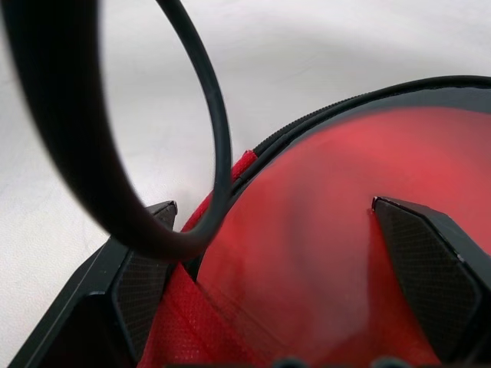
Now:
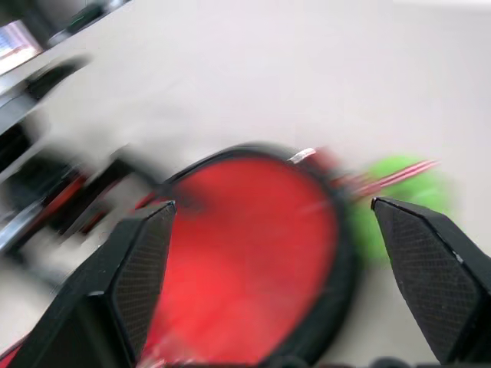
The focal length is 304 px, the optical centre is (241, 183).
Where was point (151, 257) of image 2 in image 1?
on the gripper
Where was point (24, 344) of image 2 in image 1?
on the gripper
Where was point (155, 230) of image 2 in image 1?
on the gripper
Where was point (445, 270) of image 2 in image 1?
on the gripper
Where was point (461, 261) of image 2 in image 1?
on the gripper
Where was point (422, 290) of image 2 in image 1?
on the gripper
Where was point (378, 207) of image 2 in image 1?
on the gripper
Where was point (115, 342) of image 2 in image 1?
on the gripper
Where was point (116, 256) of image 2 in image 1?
on the gripper
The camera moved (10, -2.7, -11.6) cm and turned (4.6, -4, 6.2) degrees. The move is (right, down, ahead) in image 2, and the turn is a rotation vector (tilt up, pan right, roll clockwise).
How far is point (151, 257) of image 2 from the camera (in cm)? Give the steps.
Match in image 1: it moves with the camera, so can't triangulate
Estimated depth: about 7.8 cm
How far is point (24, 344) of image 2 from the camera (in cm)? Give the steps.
Match in image 1: it moves with the camera, so can't triangulate
Estimated depth: about 5.3 cm
